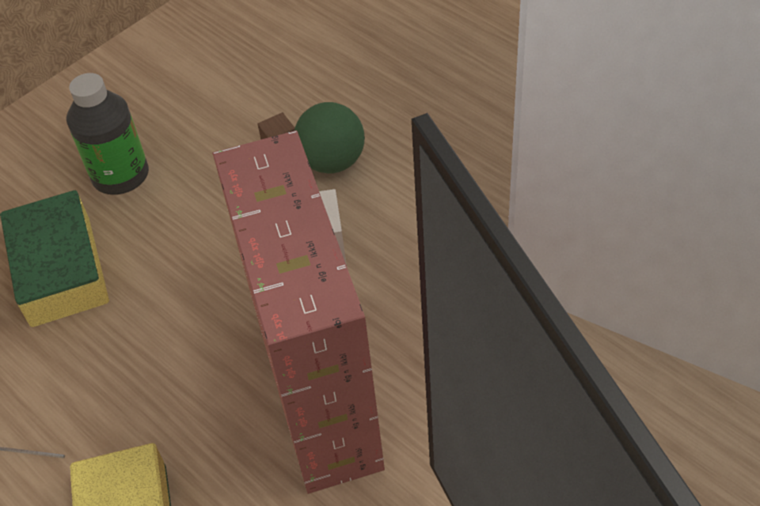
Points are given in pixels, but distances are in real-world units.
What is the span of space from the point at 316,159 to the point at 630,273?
31.2 centimetres

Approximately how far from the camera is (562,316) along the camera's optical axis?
1.289 feet

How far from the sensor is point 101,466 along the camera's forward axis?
78.2cm

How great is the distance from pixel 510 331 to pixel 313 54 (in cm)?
71.9

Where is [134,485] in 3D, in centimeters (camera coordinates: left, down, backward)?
(18.0, 17.1, -77.1)

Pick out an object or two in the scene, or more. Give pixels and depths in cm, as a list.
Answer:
- ball (330, 137): 95.0 cm
- box (304, 309): 64.8 cm

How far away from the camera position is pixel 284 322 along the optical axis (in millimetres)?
643

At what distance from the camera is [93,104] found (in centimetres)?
92.7

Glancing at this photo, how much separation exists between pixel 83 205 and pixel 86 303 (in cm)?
10.6

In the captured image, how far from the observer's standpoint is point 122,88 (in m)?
1.093

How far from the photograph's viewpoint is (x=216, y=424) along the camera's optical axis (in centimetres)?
84.1

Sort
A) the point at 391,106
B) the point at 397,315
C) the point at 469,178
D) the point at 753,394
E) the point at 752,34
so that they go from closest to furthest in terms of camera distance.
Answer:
the point at 469,178 → the point at 752,34 → the point at 753,394 → the point at 397,315 → the point at 391,106

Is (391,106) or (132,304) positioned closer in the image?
(132,304)

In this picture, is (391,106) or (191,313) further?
(391,106)

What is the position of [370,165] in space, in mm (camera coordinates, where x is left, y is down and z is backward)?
(9, -84, -1004)

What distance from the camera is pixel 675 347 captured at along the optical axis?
2.766ft

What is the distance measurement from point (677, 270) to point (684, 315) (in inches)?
1.97

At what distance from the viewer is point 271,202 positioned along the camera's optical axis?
2.308 ft
